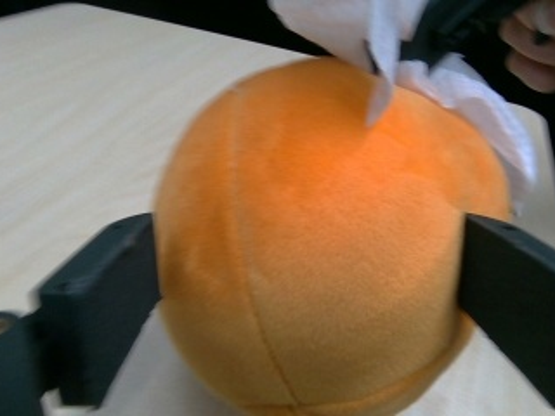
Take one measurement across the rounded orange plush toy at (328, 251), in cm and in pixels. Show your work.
Physical size ≈ 7.8 cm
Endpoints: (162, 181), (457, 306)
Size in pixels = √((457 − 162)² + (306 − 181)²) = 320 px
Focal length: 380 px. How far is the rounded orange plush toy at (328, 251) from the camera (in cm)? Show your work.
Depth = focal length × physical size ÷ size in pixels = 380 × 7.8 ÷ 320 = 9.3 cm
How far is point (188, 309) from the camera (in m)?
0.085
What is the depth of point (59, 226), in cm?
20.4
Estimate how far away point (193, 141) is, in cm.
9.6
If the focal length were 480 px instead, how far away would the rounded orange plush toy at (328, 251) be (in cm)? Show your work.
Depth = focal length × physical size ÷ size in pixels = 480 × 7.8 ÷ 320 = 11.7 cm
